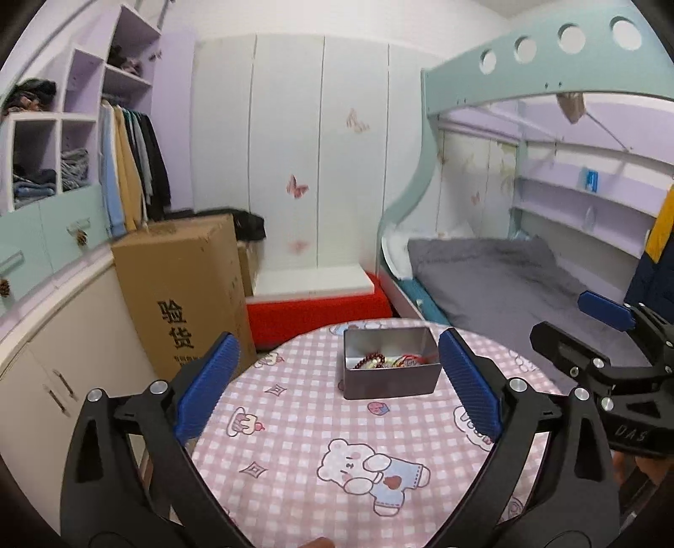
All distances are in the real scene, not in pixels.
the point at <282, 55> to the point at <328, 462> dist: 1670 mm.
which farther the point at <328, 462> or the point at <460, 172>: The point at <460, 172>.
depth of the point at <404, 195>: 1513 mm.
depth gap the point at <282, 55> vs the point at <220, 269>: 301 mm.
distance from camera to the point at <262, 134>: 1269 mm.
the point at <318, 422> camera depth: 305 mm.
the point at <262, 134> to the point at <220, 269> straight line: 850 mm.
